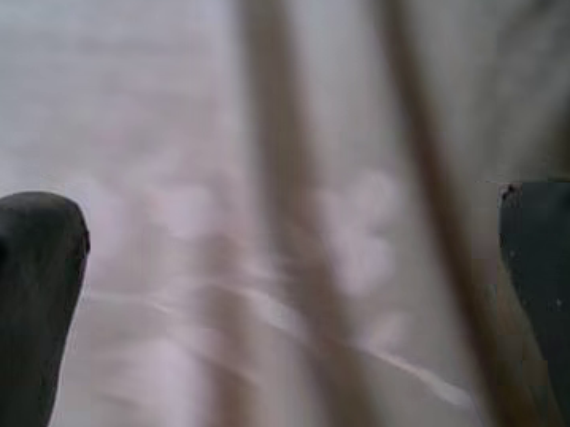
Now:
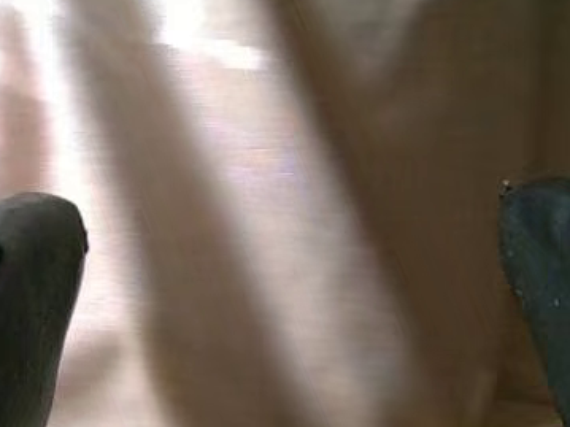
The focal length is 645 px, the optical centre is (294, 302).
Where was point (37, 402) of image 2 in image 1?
on the gripper
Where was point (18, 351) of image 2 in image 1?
on the gripper
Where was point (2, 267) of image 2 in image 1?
on the gripper
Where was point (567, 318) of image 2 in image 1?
on the gripper
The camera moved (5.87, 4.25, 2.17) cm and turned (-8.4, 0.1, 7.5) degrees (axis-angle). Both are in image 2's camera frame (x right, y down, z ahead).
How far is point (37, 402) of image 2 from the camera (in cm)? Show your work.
In image 1: it moves with the camera, so can't triangulate
Depth ≈ 8.0 cm
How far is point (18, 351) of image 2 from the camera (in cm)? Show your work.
In image 1: it moves with the camera, so can't triangulate
Depth ≈ 7.3 cm
